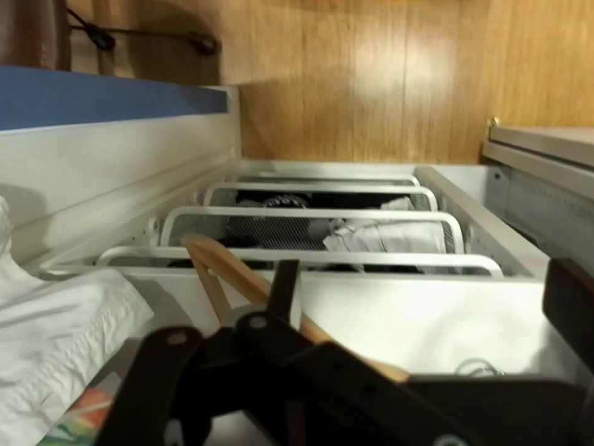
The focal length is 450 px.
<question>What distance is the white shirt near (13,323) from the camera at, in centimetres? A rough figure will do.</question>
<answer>33 centimetres</answer>
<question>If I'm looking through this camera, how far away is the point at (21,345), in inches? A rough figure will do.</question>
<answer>12 inches</answer>
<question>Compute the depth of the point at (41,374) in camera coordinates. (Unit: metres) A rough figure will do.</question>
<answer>0.30 metres</answer>
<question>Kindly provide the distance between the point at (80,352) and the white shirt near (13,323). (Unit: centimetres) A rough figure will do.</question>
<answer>5 centimetres</answer>
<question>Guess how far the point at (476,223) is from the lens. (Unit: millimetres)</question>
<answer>648 millimetres</answer>
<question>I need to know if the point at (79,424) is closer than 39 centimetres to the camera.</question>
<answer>yes</answer>
